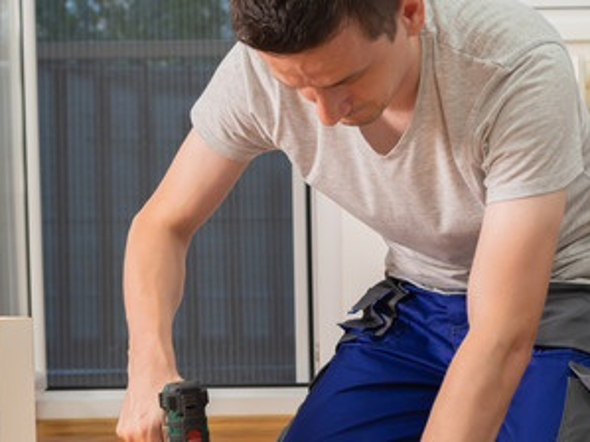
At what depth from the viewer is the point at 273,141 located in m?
1.74

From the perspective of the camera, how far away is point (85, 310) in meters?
3.41

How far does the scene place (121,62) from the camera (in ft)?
11.1

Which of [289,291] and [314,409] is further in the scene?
[289,291]

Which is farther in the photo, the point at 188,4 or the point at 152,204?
the point at 188,4

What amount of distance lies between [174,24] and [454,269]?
1.68 meters

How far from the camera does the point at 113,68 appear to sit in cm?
339

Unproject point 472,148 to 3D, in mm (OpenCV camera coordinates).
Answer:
(219, -88, 1600)

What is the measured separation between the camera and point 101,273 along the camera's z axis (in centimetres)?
341

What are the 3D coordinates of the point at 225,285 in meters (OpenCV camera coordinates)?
(-0.18, 0.17, 3.38)

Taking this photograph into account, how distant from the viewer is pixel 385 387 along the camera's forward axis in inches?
75.3

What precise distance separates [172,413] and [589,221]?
0.78 m

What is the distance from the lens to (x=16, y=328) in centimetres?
138

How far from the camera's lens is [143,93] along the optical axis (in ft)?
11.1

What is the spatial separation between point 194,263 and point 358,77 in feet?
6.61

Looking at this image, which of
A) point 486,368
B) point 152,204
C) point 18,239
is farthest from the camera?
point 18,239

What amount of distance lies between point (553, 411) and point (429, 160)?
38 cm

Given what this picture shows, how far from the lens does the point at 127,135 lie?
134 inches

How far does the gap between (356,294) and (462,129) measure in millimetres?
1582

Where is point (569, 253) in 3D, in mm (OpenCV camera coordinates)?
(398, 47, 1872)

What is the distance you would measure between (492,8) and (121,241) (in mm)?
1922

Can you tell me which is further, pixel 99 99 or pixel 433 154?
pixel 99 99

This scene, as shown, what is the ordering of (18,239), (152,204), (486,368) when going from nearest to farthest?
(486,368), (152,204), (18,239)
